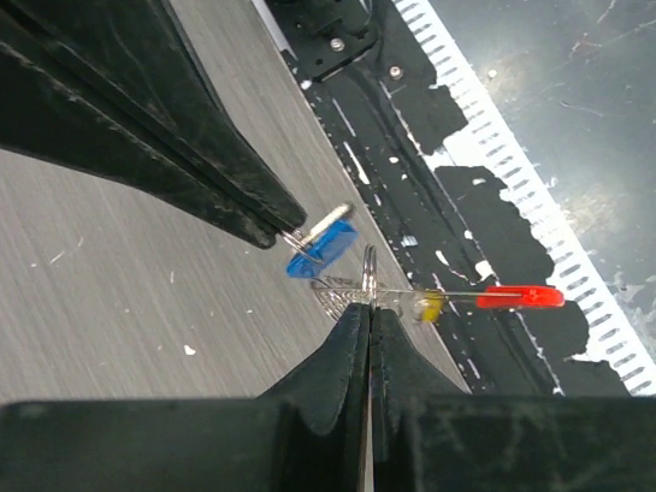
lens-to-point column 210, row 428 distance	3.4cm.
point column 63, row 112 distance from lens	8.1cm.
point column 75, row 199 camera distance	49.0cm.
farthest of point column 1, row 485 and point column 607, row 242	Point column 607, row 242.
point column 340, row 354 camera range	10.5cm.
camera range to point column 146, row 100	8.6cm.
